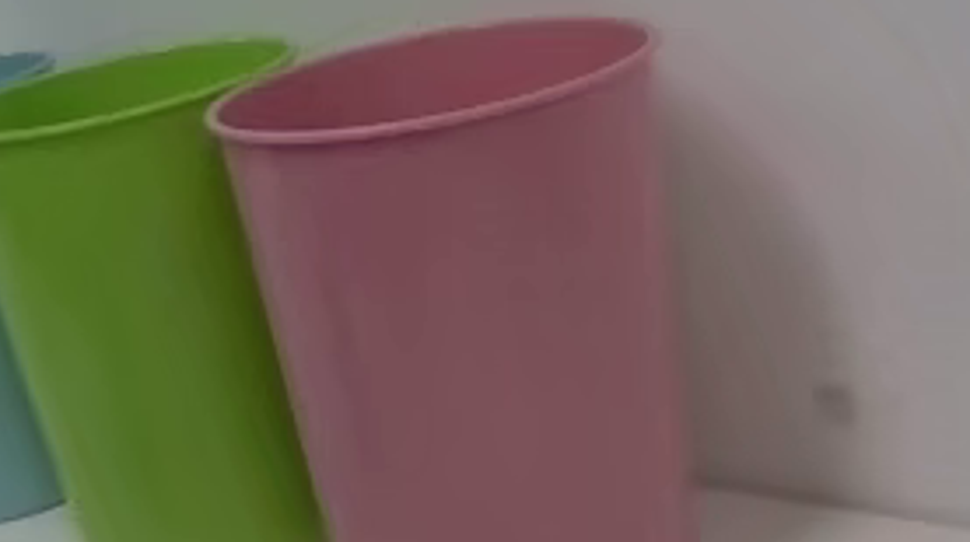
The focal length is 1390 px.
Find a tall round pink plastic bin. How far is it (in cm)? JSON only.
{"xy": [470, 305], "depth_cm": 45.1}
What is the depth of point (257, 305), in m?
0.58
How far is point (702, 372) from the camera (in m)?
0.60
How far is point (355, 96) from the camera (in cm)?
56.3
